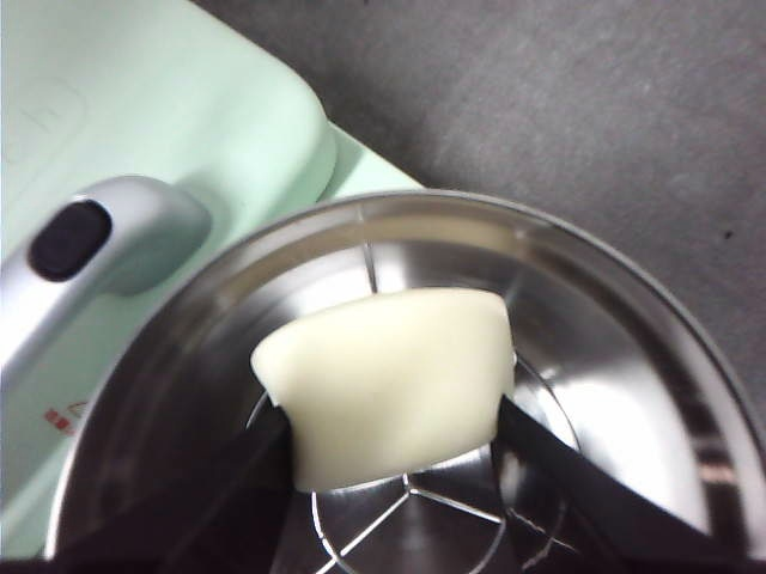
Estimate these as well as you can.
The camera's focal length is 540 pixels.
the smooth loaf-shaped bun near [383, 377] span across (centimetres): 5.1
measured depth of the small steamer near [622, 360] (centimetres): 12.4
